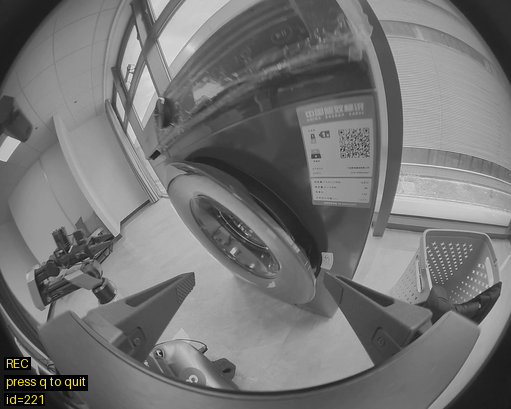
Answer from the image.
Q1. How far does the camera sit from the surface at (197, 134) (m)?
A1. The distance between the lens and the surface at (197, 134) is 0.184 m.

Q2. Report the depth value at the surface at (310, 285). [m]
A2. Looking through the camera, the surface at (310, 285) is about 0.193 m away.

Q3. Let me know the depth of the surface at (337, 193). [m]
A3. The surface at (337, 193) appears at a camera distance of 0.132 m.

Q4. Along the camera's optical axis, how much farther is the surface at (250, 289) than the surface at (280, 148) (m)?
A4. From the viewpoint, the surface at (250, 289) is farther than the surface at (280, 148) by approximately 0.540 m.

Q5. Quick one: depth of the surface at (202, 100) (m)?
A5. The scene depth at the surface at (202, 100) is 0.138 m.

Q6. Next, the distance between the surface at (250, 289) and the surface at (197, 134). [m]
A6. From the surface at (250, 289) to the surface at (197, 134) it is 0.750 m.

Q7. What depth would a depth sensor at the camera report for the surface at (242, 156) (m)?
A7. From the viewpoint of this photo, the surface at (242, 156) is 0.169 m away.

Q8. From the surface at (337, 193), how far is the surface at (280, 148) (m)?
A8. The distance of the surface at (337, 193) from the surface at (280, 148) is about 0.076 m.

